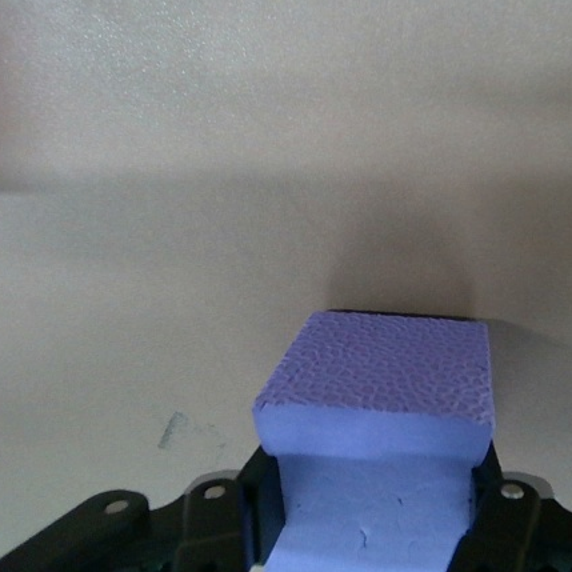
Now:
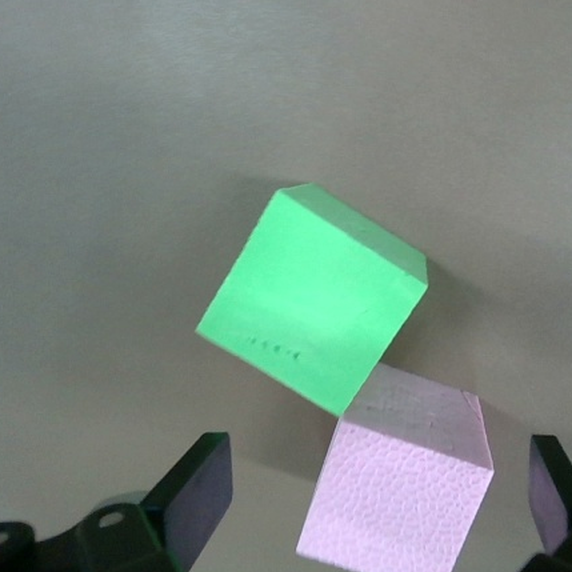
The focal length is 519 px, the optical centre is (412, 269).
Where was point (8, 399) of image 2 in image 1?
out of view
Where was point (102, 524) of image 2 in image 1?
on the gripper
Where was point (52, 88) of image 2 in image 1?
out of view
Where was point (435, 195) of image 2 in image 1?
out of view
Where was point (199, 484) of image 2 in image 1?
on the gripper
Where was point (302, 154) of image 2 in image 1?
out of view
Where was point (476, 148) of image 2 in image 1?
out of view
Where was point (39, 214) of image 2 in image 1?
out of view
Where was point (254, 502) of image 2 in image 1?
out of view
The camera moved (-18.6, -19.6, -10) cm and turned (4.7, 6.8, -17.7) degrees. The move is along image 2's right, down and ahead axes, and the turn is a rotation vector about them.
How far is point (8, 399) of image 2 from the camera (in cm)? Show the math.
Same point in image 1: out of view, so can't triangulate
Depth by eye ≈ 25.6 cm
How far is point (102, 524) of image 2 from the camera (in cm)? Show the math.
Same point in image 1: it moves with the camera, so can't triangulate
Depth by eye ≈ 10.2 cm
